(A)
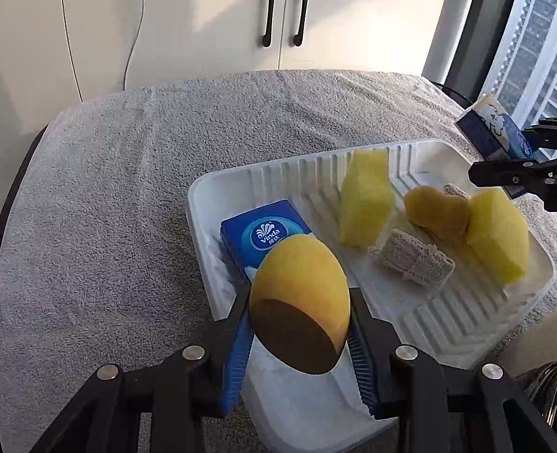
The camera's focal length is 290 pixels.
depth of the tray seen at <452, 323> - 17.5 cm
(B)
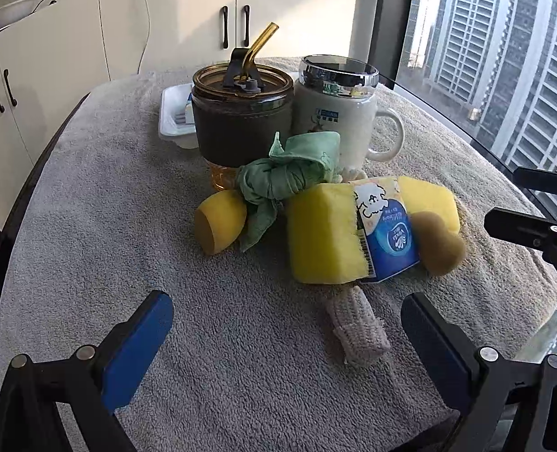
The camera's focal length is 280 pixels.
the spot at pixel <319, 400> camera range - 14.6 cm
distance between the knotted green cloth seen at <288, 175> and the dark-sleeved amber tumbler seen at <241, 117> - 5.7 cm
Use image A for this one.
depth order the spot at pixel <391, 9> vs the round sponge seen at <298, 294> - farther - The spot at pixel <391, 9>
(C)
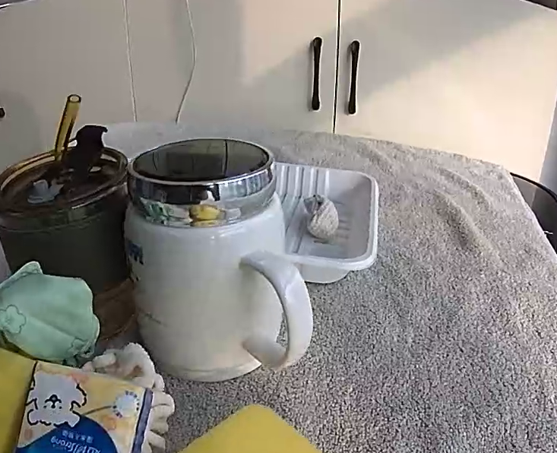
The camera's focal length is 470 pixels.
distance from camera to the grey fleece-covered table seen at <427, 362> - 27.5 cm
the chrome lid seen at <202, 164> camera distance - 22.7 cm
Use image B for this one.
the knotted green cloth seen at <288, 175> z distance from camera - 18.9 cm
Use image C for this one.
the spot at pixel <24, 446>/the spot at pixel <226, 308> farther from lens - The spot at pixel <226, 308>
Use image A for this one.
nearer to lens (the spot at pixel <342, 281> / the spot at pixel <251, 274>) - The spot at pixel <342, 281>
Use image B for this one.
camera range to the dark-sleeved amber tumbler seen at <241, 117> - 19.4 cm
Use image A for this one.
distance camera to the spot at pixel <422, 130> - 34.4 cm
